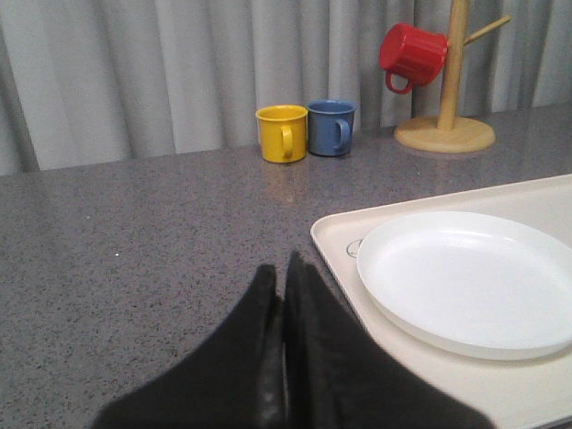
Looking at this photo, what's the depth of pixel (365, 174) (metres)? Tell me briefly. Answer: Pixel (365, 174) appears at a camera distance of 0.613 metres.
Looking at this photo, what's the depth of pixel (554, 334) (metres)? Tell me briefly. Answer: Pixel (554, 334) appears at a camera distance of 0.327 metres.
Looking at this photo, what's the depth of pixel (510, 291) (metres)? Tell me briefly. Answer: Pixel (510, 291) appears at a camera distance of 0.374 metres.
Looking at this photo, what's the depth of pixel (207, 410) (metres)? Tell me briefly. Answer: Pixel (207, 410) appears at a camera distance of 0.059 metres.
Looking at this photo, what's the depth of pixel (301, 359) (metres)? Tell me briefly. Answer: Pixel (301, 359) appears at a camera distance of 0.087 metres.
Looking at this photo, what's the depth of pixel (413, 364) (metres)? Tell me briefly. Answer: Pixel (413, 364) appears at a camera distance of 0.317 metres.
